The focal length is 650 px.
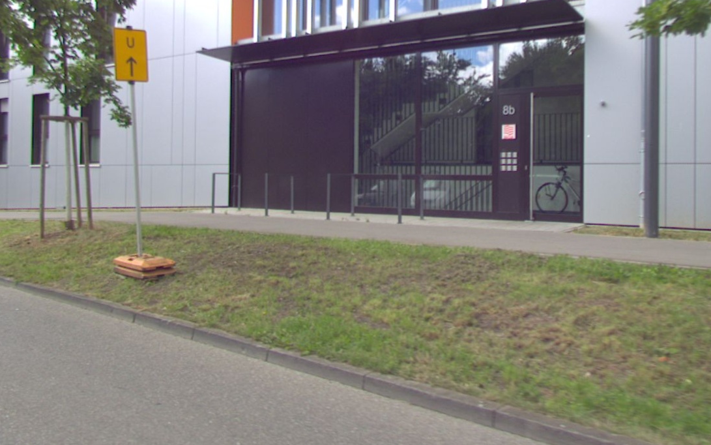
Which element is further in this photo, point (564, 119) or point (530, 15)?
point (564, 119)

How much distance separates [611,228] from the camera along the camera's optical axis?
9.77 meters

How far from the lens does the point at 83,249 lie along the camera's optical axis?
9.64 meters

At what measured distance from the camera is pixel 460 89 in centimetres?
1410

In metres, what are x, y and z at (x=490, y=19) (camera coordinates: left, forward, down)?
(-2.41, 11.36, -3.52)

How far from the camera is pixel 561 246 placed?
7513 mm

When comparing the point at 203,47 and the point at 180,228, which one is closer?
the point at 180,228

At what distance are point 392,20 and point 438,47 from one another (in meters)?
1.57

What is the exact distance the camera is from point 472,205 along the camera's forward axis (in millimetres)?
15238

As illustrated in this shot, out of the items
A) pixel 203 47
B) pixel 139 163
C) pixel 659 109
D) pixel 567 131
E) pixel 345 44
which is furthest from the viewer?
pixel 139 163

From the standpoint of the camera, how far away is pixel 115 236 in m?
10.2

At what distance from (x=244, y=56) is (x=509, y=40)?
6386mm

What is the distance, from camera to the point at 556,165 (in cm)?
1407

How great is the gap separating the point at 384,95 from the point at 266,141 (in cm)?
509

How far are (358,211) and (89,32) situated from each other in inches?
238

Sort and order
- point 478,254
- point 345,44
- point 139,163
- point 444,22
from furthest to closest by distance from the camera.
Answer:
point 139,163, point 345,44, point 444,22, point 478,254

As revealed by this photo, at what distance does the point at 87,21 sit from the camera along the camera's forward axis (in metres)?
10.1

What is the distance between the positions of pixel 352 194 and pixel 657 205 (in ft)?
18.3

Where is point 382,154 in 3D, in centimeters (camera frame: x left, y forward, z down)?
(-69, 1656, -169)

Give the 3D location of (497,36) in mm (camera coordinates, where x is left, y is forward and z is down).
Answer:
(-2658, 11855, -3377)

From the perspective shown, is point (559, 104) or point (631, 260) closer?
point (631, 260)

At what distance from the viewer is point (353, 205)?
13925 mm

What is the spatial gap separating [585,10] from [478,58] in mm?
4665
